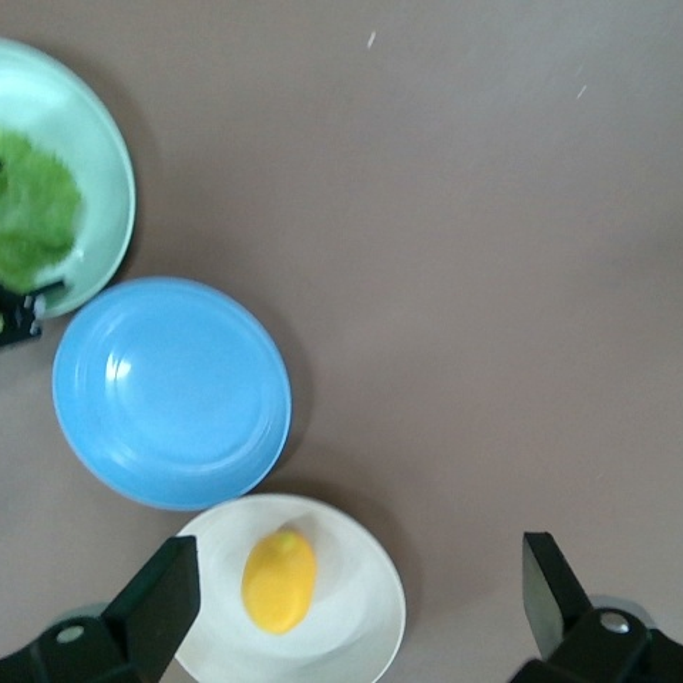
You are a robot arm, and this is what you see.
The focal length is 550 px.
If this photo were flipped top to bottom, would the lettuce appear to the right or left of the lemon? left
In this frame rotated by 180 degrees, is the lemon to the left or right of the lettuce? left
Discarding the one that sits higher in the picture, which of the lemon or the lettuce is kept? the lemon
